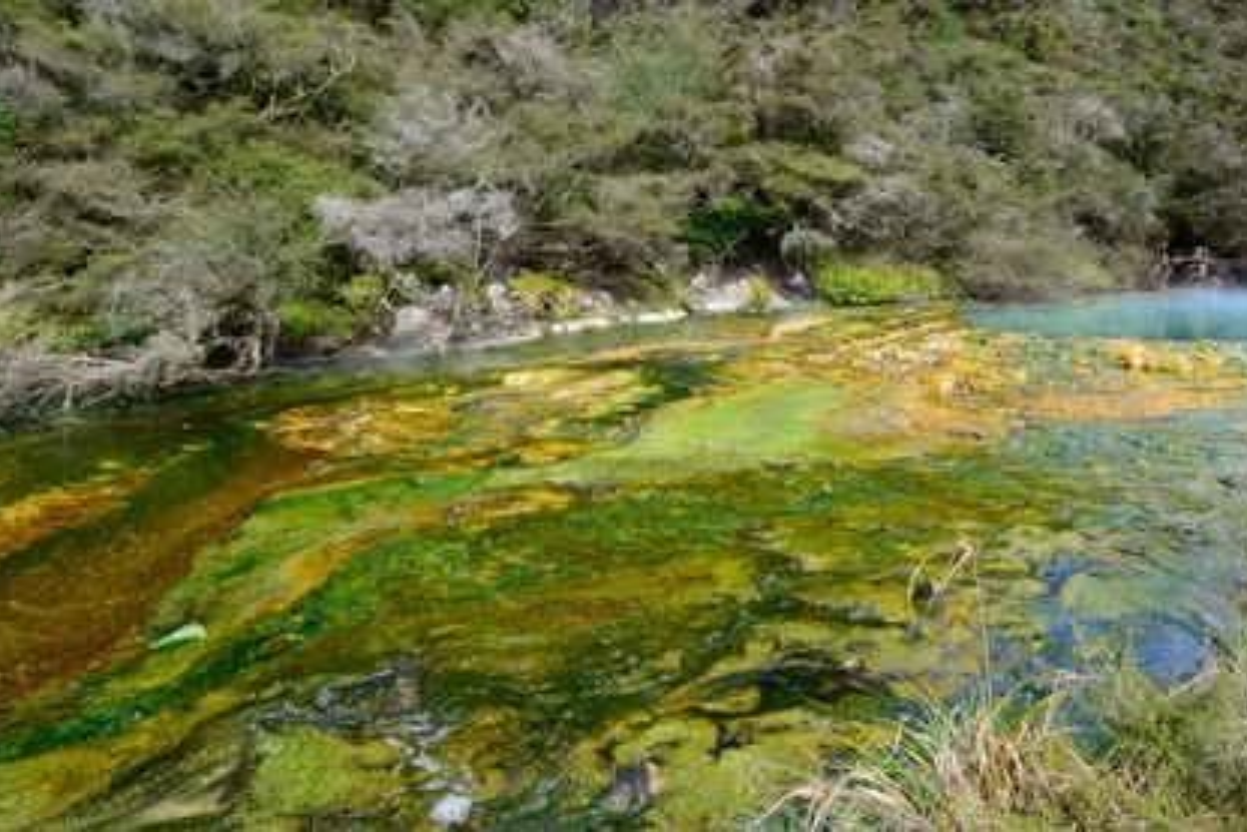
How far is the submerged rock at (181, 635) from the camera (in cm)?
397.9
